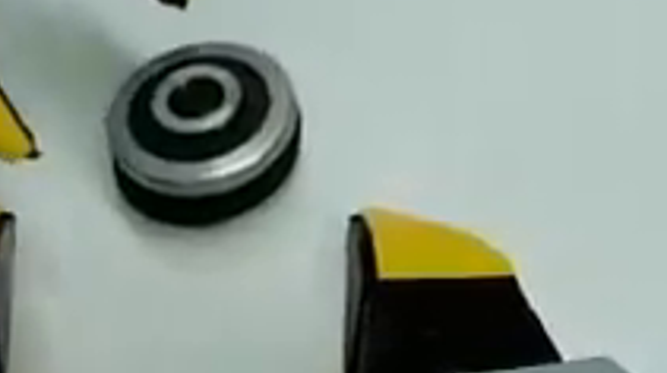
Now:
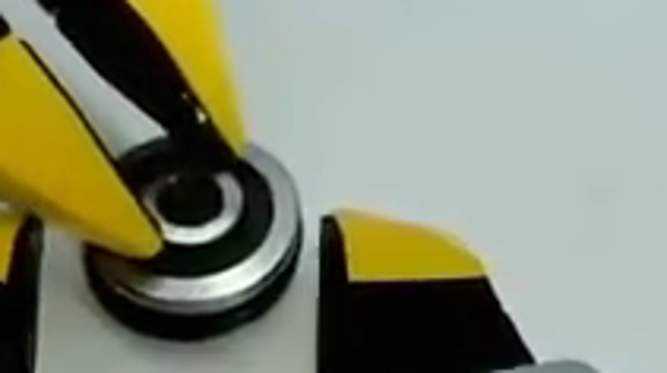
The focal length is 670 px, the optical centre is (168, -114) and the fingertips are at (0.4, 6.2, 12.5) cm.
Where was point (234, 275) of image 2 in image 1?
[236, 157]
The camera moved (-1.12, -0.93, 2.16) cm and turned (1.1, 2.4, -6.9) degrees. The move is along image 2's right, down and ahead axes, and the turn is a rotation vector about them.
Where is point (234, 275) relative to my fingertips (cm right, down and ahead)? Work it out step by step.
Same point in image 1: (236, 157)
Lens distortion: too large to triangulate
Depth by eye ≈ 10.2 cm
Right of the camera ≈ 1.1 cm
Down from the camera ≈ 6.8 cm
From the fingertips = (right, down, depth) − fingertips = (1.1, 6.8, 10.2) − (0.4, 6.2, 12.5) = (0.7, 0.6, -2.3) cm
Between the fingers? yes
